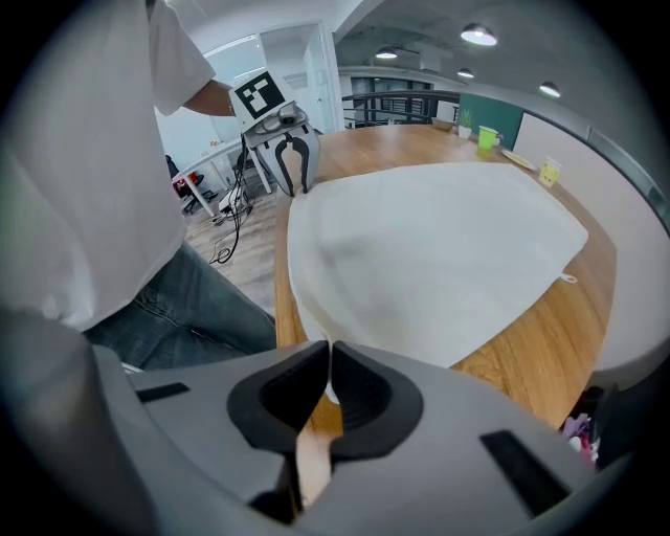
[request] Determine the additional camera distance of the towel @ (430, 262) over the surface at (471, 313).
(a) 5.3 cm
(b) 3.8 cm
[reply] b
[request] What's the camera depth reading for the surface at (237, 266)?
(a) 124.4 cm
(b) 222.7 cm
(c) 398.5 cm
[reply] a
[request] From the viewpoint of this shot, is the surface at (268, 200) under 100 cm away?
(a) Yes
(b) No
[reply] b
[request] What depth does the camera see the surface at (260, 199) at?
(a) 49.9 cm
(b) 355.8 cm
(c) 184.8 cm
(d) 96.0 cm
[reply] c
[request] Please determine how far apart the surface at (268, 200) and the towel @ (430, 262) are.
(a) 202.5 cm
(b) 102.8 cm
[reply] a
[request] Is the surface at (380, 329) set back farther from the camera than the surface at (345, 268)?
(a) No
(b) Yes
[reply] a
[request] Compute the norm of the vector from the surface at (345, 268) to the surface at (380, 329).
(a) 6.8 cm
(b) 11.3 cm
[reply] a
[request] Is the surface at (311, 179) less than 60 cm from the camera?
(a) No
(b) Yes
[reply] b
